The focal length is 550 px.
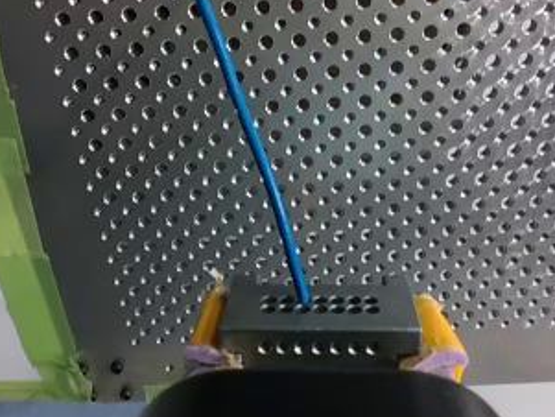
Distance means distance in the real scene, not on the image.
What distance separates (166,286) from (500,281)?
257 millimetres

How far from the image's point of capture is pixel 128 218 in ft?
1.34

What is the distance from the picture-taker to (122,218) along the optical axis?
1.337 ft

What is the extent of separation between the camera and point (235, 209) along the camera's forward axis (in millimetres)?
399

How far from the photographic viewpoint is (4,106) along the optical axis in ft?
1.23

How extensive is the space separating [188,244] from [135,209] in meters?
0.04

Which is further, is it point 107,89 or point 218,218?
point 218,218

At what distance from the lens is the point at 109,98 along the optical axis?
1.206 ft

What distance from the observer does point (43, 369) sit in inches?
18.99

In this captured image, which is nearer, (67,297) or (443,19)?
(443,19)

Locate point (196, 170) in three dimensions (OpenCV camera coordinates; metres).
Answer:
(-0.056, -0.026, 0.388)

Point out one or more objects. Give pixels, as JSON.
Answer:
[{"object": "blue cable", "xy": [257, 148]}, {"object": "dark connector block", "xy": [318, 327]}]

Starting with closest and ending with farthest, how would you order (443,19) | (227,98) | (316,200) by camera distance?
(443,19), (227,98), (316,200)

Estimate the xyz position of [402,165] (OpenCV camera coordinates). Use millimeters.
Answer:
(86, -30, 377)

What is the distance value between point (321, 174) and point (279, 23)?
4.08 inches

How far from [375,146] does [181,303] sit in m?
0.20

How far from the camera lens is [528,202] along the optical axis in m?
0.39

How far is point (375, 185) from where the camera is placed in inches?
15.16
